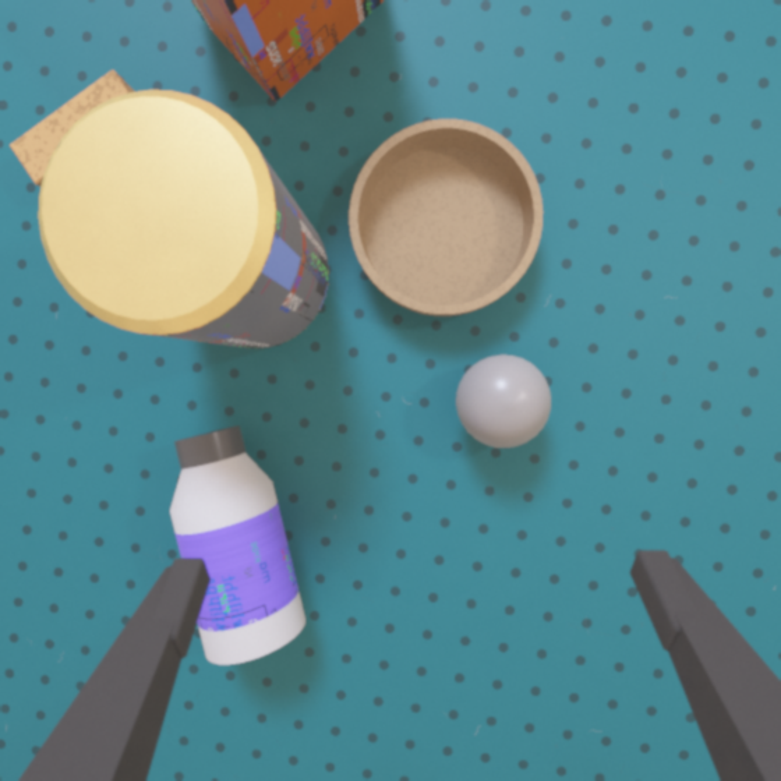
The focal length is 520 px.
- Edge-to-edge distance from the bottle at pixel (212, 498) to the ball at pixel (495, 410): 0.094 metres
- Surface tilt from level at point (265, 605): 39 deg
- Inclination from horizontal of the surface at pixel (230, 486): 44 deg
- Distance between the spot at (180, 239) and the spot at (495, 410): 0.137 metres
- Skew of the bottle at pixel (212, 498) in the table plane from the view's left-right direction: 77 deg
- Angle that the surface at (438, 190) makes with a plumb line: 90 deg
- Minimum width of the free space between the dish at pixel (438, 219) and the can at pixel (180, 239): 0.015 metres
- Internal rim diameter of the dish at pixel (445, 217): 0.081 metres
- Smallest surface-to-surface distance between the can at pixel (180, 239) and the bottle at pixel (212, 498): 0.037 metres
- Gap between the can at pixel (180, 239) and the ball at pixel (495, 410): 0.077 metres
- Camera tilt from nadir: 3 deg
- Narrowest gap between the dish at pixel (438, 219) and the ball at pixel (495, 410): 0.023 metres
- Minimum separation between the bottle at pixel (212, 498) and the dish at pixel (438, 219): 0.092 metres
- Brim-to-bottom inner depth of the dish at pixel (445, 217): 0.018 metres
